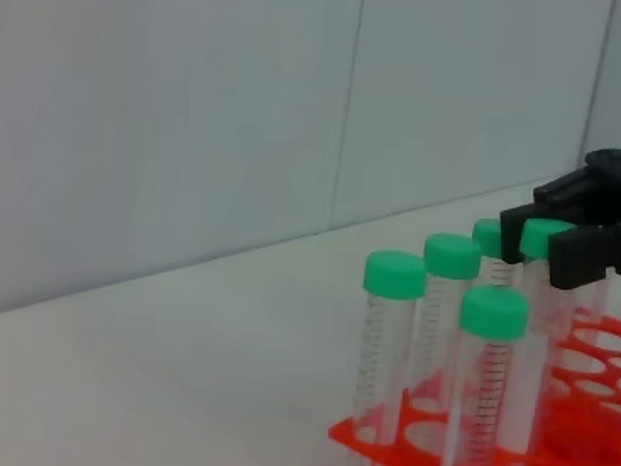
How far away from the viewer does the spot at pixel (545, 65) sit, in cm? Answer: 89.7 cm
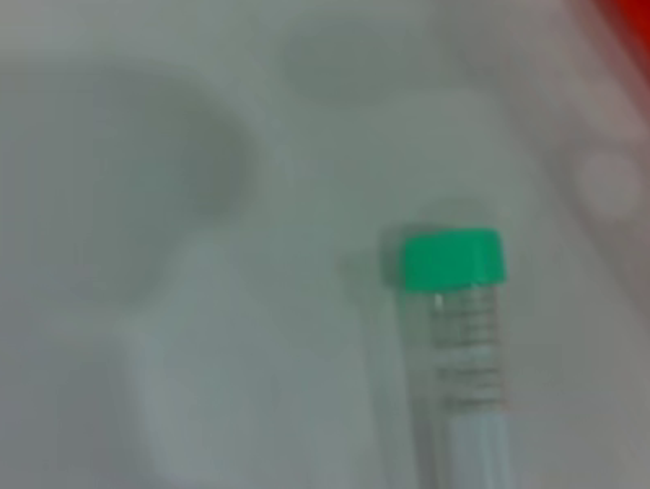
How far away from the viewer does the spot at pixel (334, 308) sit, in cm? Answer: 21.0 cm
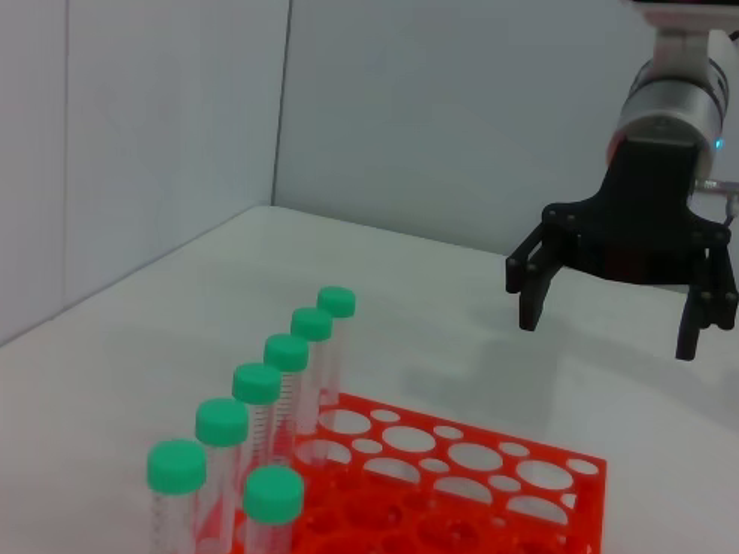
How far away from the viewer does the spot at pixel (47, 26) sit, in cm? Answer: 57.7 cm
